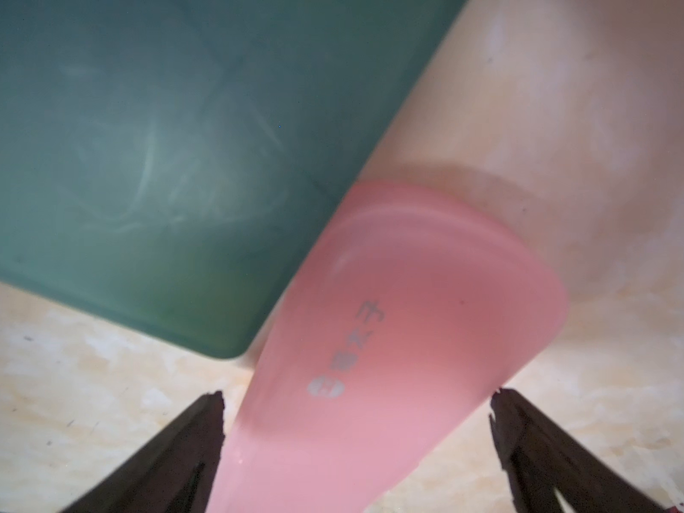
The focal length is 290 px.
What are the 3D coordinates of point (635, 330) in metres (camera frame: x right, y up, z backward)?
(0.114, -0.027, -0.107)

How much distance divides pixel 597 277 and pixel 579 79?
0.063 metres

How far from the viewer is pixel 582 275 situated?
93 mm

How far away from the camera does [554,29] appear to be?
0.190 ft

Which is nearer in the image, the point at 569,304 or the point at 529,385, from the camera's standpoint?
the point at 569,304

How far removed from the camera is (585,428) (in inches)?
5.67

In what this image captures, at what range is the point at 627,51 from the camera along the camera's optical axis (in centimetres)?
6.0

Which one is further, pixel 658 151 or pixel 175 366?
pixel 175 366

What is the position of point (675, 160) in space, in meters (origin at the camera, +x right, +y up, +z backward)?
(0.090, 0.024, -0.073)

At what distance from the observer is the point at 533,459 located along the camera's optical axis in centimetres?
7.5

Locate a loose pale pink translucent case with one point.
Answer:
[385, 355]

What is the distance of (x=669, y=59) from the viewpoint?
0.061m

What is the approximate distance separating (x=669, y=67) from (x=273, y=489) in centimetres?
18.0

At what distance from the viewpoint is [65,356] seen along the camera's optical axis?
0.355 feet

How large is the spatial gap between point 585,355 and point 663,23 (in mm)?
106

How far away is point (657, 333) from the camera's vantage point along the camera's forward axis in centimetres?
10.8

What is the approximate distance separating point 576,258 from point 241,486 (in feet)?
0.497

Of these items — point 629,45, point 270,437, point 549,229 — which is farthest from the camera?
point 270,437
